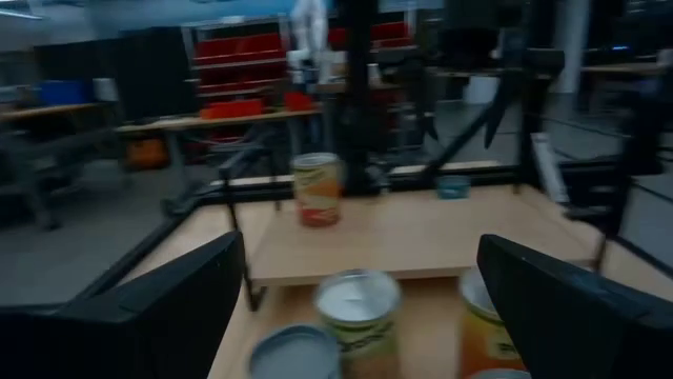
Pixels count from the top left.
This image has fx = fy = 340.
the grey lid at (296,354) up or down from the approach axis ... down
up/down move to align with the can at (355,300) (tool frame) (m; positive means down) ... 0.12
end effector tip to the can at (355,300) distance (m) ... 0.17
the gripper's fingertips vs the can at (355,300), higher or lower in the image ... higher
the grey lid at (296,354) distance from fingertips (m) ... 0.17
